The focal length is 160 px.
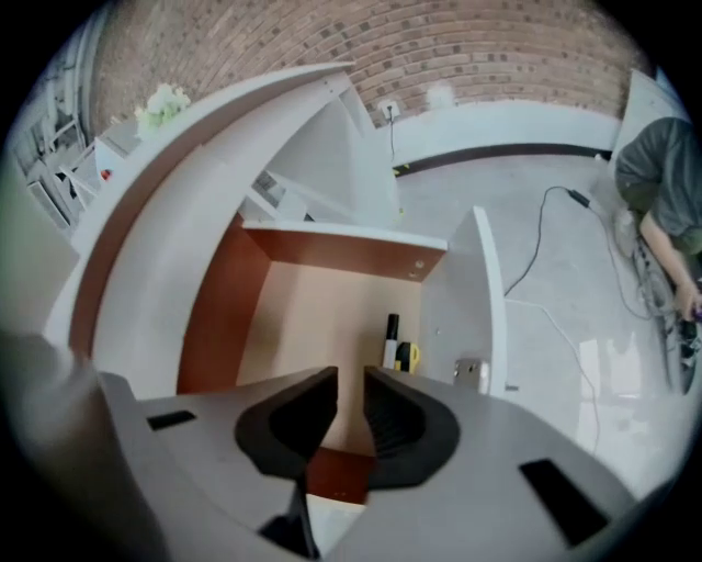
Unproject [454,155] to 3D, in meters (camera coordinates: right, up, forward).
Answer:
(0.655, 0.818, 0.803)

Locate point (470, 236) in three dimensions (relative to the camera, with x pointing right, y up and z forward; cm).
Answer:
(10.3, 4.1, 12.5)

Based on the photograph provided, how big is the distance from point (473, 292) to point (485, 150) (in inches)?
50.58

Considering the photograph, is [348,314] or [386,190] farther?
[386,190]

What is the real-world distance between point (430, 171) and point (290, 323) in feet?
3.988

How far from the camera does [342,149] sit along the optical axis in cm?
53.7

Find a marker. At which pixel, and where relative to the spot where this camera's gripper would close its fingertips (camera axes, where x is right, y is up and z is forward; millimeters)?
[392, 338], offset (60, -21, 104)

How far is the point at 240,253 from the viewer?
8.07 inches

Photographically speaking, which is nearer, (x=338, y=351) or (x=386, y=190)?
(x=338, y=351)

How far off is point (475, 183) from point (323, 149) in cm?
84.2

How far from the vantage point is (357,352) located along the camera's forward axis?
0.218 m

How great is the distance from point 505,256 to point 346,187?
0.773 meters

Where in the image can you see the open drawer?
(214, 307)

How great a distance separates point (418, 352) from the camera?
20.5cm

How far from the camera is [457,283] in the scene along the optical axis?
138 mm

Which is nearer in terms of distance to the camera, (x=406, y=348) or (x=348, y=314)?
(x=406, y=348)

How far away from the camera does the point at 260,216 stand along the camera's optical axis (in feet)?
0.625

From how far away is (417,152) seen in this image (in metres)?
0.856

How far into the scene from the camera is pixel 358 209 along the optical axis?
811mm
